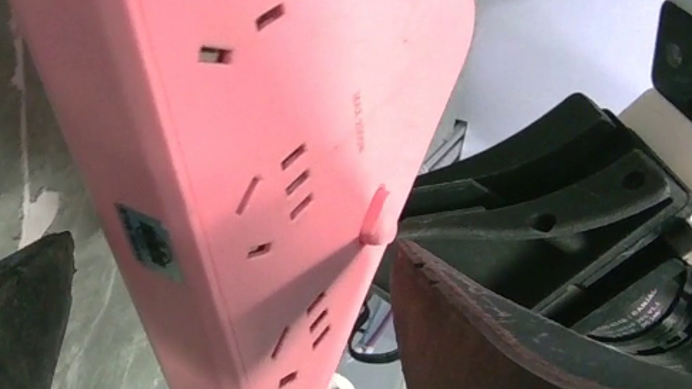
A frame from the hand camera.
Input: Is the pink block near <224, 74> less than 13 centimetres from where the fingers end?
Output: yes
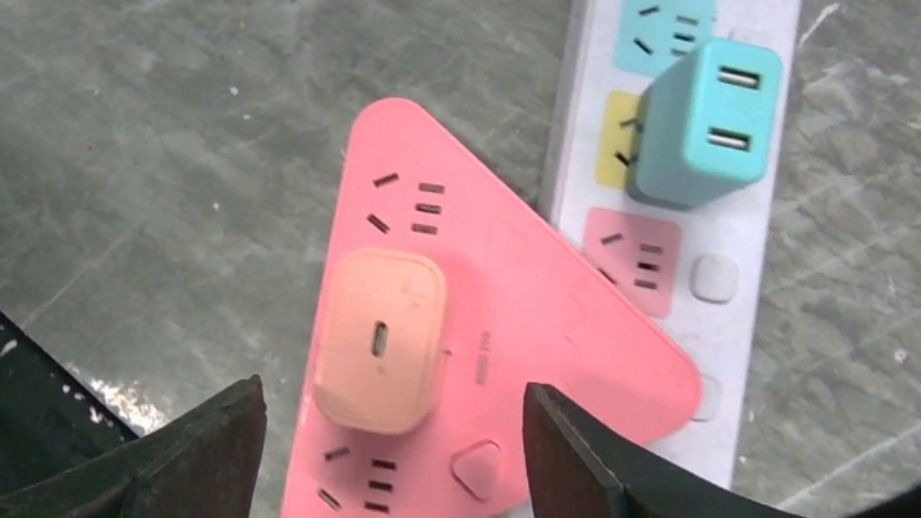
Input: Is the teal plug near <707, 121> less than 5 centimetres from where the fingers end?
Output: no
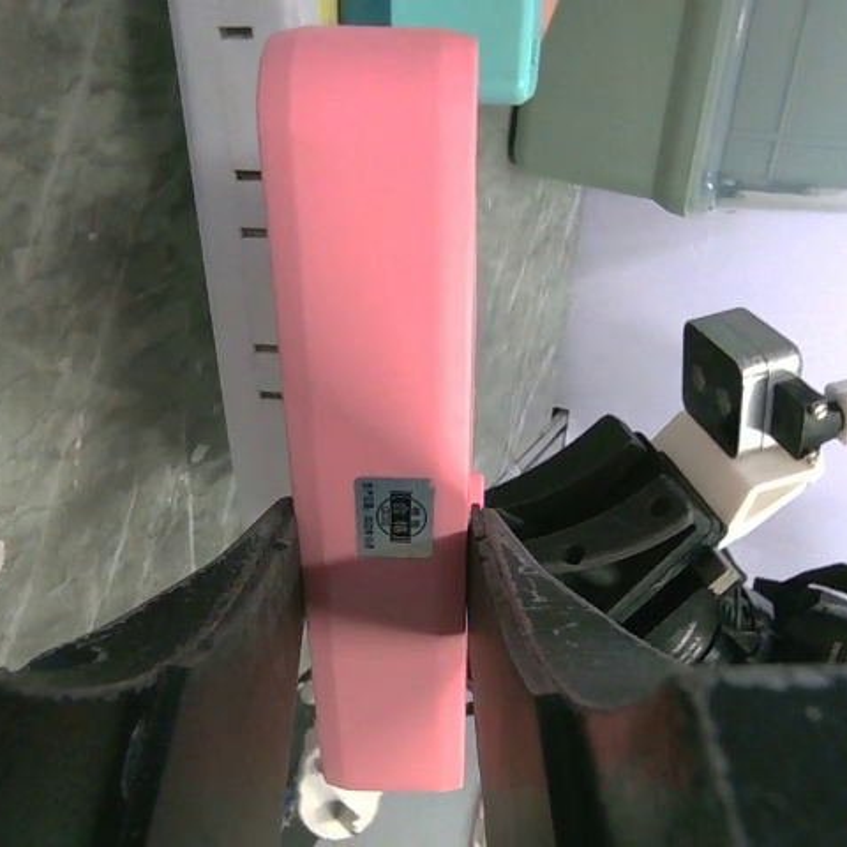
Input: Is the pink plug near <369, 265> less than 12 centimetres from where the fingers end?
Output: yes
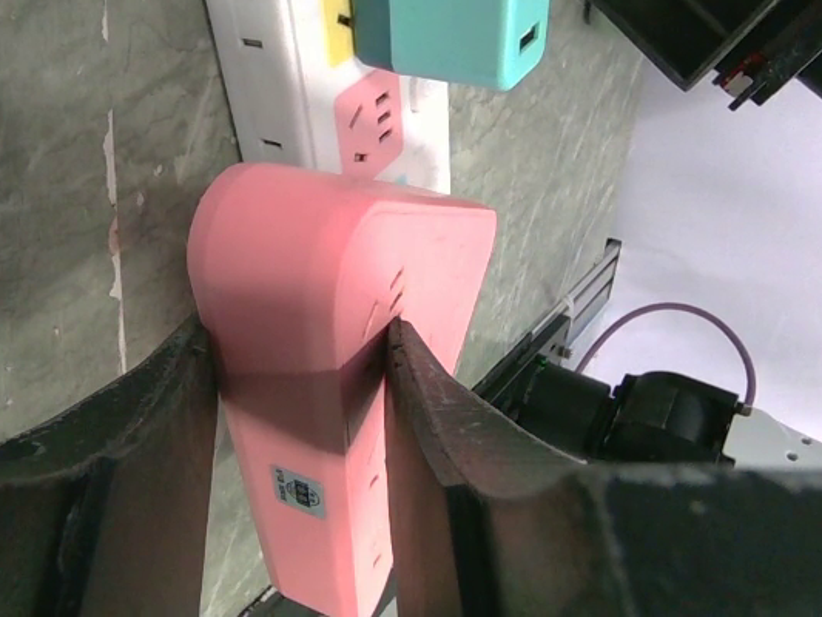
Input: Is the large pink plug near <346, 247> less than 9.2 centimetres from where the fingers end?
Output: yes
